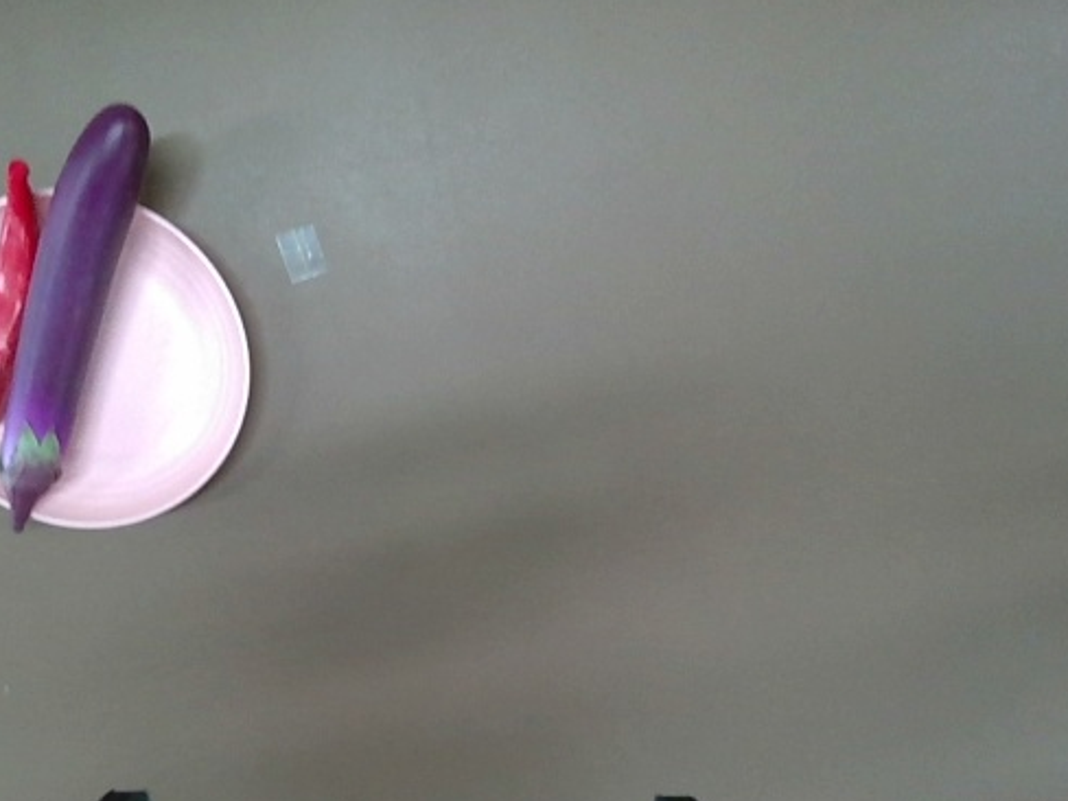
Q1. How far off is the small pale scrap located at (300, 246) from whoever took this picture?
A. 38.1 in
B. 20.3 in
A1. B. 20.3 in

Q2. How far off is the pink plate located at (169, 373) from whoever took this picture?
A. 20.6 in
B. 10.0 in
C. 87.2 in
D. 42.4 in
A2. A. 20.6 in

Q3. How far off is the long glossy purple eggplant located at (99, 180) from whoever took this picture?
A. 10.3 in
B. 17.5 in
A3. B. 17.5 in

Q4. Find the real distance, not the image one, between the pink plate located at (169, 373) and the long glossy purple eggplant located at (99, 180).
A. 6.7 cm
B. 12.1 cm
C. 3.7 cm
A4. B. 12.1 cm

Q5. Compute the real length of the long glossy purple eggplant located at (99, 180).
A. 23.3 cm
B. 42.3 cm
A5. A. 23.3 cm

